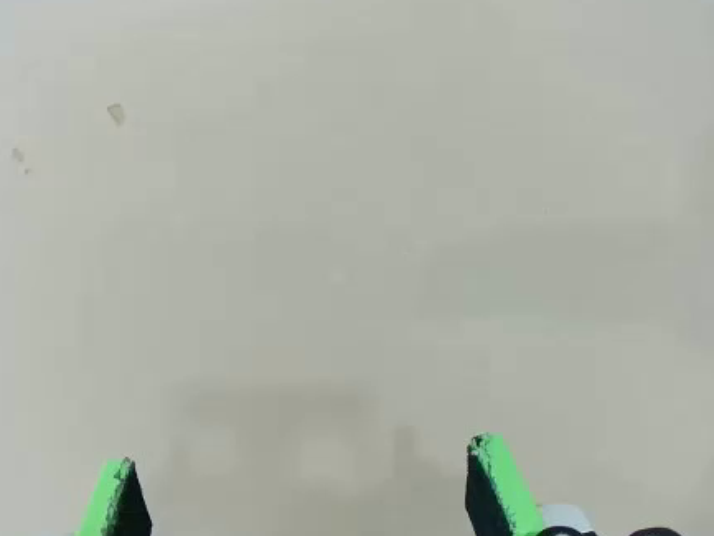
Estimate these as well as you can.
| camera-to-surface at (635,343) distance | 25 centimeters |
| camera-to-surface at (93,30) distance | 28 centimeters |
| the surface at (675,329) z distance from camera | 25 centimeters |
